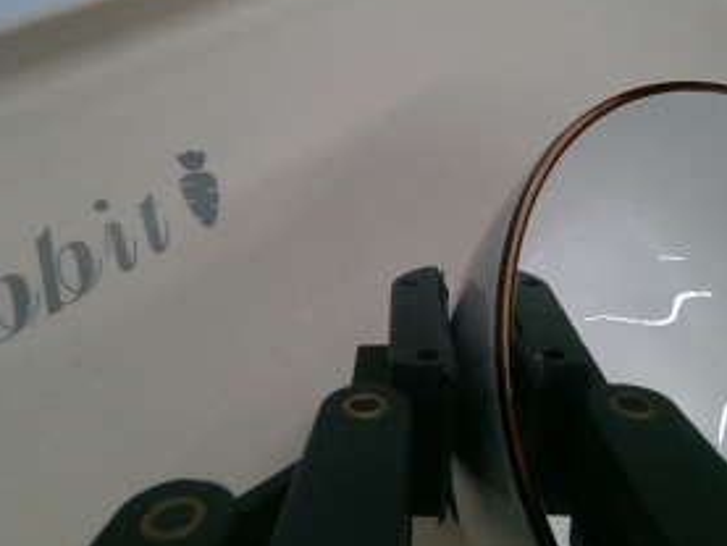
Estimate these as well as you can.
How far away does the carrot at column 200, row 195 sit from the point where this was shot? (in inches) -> 5.4 in.
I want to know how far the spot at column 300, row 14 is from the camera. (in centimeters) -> 16.5 cm.
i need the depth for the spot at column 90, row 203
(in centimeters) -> 13.1 cm.
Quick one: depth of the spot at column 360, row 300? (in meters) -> 0.139 m.
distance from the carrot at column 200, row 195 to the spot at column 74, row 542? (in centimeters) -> 7.6 cm.
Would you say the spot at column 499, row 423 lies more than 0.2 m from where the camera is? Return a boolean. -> False
